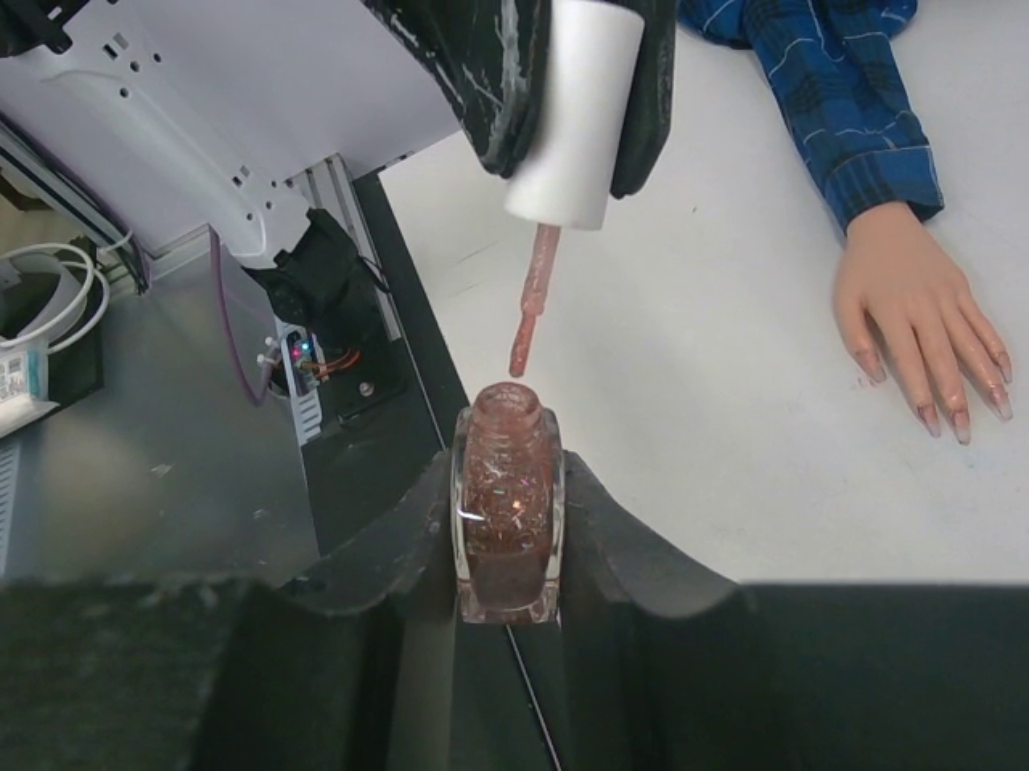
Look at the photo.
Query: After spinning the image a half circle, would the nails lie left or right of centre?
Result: Left.
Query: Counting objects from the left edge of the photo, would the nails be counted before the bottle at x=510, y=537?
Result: No.
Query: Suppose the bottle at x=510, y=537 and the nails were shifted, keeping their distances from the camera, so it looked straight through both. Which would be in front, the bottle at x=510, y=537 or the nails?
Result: The bottle.
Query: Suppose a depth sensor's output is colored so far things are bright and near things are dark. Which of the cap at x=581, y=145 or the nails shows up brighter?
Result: The nails.
